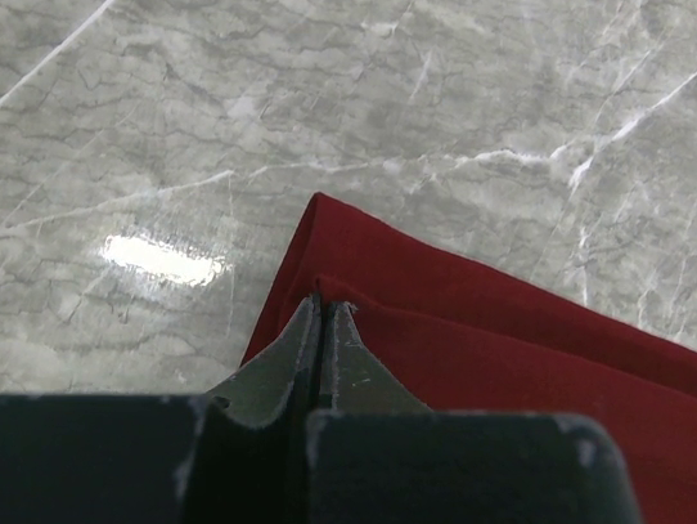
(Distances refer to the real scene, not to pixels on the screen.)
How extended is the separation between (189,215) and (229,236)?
0.02 m

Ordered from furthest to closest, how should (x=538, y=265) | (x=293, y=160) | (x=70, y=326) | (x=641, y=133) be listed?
1. (x=641, y=133)
2. (x=538, y=265)
3. (x=293, y=160)
4. (x=70, y=326)

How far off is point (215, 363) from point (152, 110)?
10.9 centimetres

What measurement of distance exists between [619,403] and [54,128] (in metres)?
0.28

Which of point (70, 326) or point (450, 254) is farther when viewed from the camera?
point (450, 254)

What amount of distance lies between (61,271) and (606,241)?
0.25 m

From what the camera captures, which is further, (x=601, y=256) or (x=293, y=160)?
(x=601, y=256)

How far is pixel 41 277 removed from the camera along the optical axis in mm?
194

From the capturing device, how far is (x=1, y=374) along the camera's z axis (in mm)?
189

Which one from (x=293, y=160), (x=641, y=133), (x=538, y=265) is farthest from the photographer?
(x=641, y=133)

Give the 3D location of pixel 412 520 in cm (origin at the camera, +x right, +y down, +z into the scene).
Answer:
(0.4, 1.5, 2.9)

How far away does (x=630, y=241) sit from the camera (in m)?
0.26

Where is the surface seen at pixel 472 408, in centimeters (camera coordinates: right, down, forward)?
(5.6, 6.6, 22.8)

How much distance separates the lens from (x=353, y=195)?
22.6 centimetres

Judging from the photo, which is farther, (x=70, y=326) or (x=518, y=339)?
(x=518, y=339)

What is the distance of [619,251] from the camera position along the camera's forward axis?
0.845ft

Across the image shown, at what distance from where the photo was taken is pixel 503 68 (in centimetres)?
24.9

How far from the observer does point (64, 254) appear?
0.645 feet

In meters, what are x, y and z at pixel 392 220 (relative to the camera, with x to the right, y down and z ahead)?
(0.020, -0.019, 0.230)

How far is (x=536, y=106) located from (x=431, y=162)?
67 mm

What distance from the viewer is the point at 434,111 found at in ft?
0.78

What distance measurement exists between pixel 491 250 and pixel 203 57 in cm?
15.7

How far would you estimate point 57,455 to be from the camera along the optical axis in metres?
0.03
